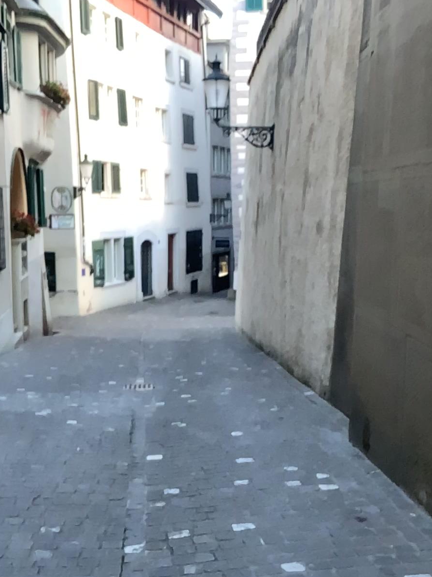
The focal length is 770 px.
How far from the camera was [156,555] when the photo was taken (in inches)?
130

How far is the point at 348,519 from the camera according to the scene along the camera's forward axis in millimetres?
3682

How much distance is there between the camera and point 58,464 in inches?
185

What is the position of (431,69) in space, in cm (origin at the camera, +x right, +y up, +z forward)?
(106, 108, 377)

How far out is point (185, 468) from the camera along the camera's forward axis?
4.66 m

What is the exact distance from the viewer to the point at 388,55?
4.47 meters

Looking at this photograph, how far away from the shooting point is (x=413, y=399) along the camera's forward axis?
3997mm

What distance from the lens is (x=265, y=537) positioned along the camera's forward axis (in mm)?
3477

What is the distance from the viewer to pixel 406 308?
4.11 metres

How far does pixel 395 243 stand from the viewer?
430 centimetres
